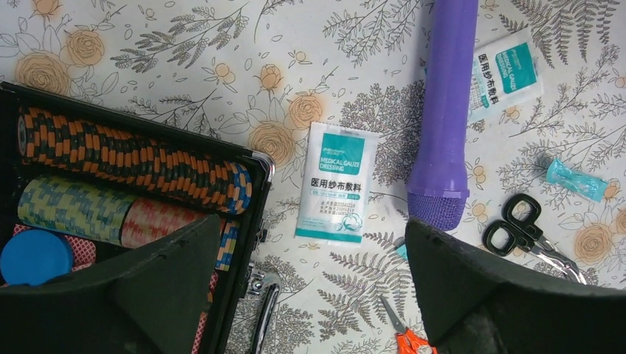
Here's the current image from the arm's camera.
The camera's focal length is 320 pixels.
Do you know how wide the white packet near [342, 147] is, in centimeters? 5.8 cm or so.
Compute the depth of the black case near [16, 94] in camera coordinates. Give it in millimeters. Its depth is about 217 mm.
